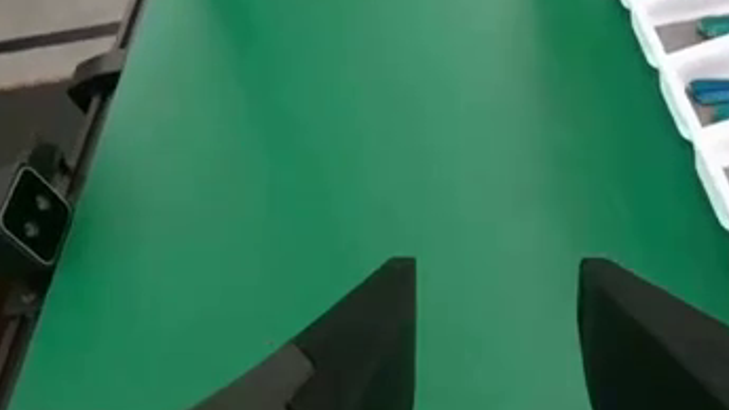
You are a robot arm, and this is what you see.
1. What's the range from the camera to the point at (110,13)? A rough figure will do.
approximately 226 cm
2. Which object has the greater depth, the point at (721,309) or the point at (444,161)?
the point at (444,161)
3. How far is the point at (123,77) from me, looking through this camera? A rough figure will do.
approximately 49 cm
